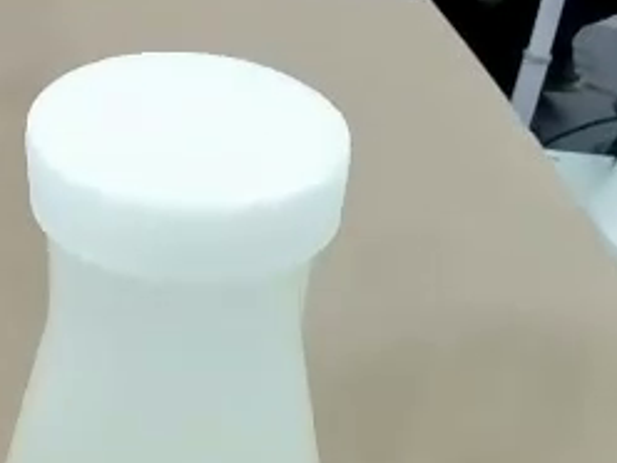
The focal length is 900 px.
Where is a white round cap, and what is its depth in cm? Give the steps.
Location: (185, 168)
Edge pixels: (28, 166), (347, 166)
Apparent size = 347 - 28 = 319 px
Actual size ≈ 4.8 cm
Distance from the camera = focal length · actual size / apparent size = 900 · 4.8 / 319 = 13.5 cm
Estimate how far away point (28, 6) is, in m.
0.612
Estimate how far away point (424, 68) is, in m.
0.571
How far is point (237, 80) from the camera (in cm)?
14.7
